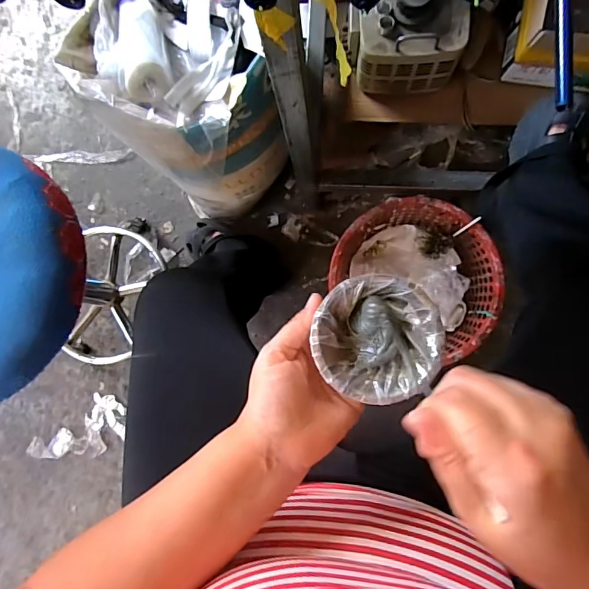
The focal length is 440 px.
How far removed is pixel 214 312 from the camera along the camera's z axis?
0.559 m

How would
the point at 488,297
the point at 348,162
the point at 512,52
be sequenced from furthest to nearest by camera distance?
the point at 348,162 > the point at 512,52 > the point at 488,297

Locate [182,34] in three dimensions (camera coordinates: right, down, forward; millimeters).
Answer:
(-185, -431, 705)

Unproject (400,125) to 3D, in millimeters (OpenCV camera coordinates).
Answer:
(232, -373, 950)

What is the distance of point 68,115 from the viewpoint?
107.0cm

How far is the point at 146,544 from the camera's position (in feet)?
0.915

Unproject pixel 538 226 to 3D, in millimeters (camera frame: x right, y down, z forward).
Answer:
(341, -96, 612)

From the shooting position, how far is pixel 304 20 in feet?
2.851

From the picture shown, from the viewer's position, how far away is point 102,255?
1050 millimetres

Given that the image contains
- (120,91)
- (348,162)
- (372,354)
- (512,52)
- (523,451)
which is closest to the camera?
(523,451)

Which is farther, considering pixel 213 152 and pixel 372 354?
pixel 213 152

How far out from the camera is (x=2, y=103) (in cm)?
108.2

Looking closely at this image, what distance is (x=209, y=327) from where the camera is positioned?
0.545 m

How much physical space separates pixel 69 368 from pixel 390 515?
93.7 cm

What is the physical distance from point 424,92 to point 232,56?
0.429m

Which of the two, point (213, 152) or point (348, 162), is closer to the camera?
point (213, 152)

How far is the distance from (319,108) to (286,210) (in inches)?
9.53

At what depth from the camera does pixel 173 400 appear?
1.648 ft

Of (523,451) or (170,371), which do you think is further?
(170,371)

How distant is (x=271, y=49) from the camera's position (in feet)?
1.381

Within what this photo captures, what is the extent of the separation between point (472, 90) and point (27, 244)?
2.743ft

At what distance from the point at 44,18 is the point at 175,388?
113.6 centimetres

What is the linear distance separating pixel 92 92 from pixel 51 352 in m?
0.379
